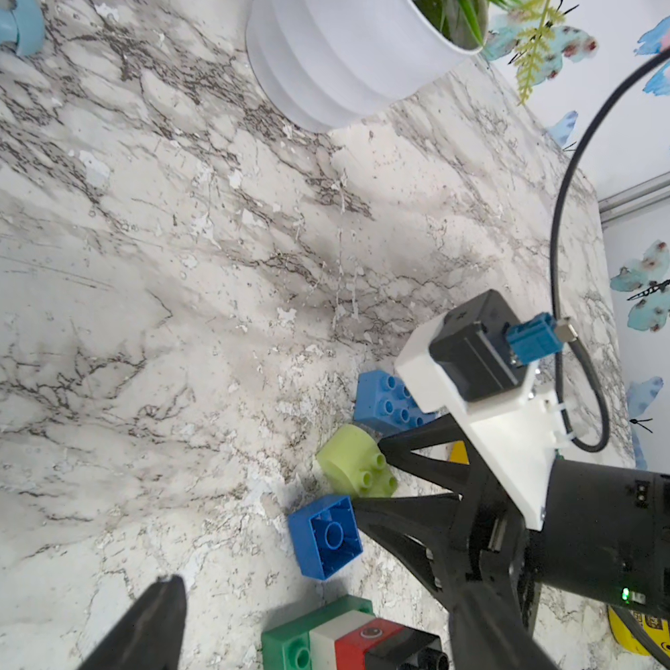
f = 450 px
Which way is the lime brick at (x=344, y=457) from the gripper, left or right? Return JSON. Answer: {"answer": "right"}
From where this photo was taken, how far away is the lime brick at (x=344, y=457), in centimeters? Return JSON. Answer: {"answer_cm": 27.1}
